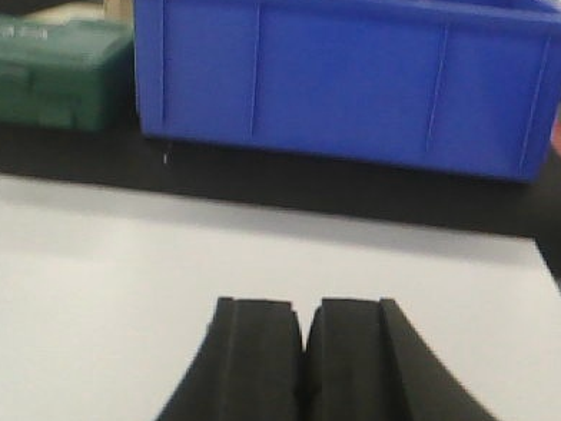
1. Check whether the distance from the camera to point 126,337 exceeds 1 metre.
No
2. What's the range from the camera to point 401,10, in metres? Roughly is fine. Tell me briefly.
The estimated depth of point 401,10 from the camera is 0.68 metres.
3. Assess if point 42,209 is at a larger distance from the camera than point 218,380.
Yes
